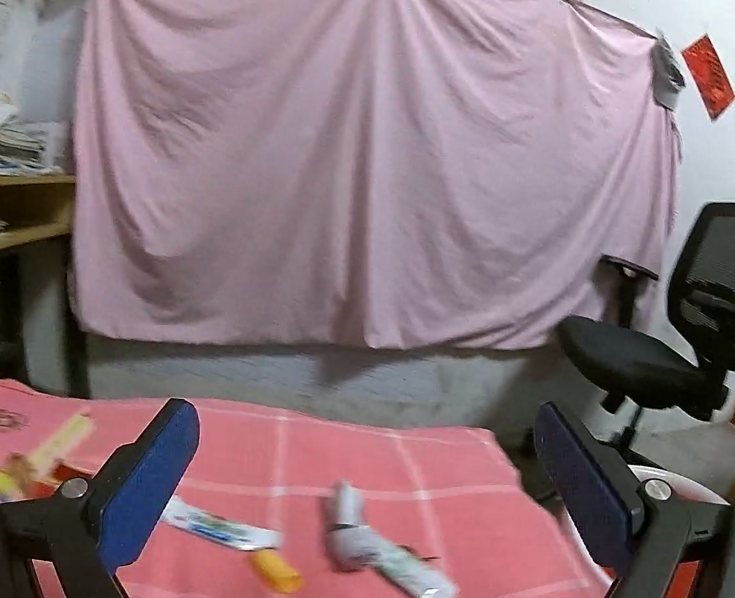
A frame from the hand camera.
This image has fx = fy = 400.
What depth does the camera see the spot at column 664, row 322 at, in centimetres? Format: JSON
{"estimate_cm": 112.8}
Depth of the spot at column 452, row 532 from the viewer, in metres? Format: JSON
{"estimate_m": 0.237}
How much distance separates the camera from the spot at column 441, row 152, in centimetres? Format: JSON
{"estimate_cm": 94.7}
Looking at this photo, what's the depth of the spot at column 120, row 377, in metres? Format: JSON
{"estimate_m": 1.018}
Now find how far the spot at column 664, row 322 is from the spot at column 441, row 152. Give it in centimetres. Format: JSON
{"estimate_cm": 99.8}
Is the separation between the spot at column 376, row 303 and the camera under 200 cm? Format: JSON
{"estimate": true}
